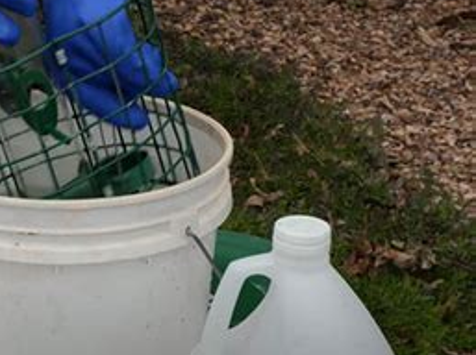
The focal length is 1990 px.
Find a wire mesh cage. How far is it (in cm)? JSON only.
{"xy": [41, 115], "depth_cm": 179.9}
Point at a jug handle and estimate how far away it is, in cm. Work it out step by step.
Location: (232, 293)
Edges: (202, 341), (265, 254)
Size in pixels = sqrt((265 - 202)^2 + (341 - 254)^2) = 107 px
Real size ≈ 8.9 cm
Distance from the camera = focal length * real size / size in pixels = 1990 * 8.9 / 107 = 165.5 cm
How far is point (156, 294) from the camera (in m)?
1.695
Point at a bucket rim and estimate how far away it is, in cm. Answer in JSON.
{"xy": [80, 202], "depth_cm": 164.4}
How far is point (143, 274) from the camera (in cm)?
168.1
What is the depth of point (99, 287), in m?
1.674
